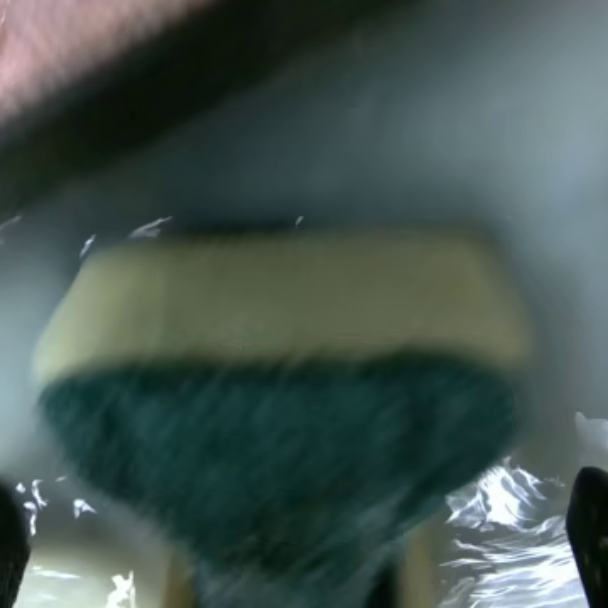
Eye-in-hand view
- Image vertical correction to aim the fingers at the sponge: Up.
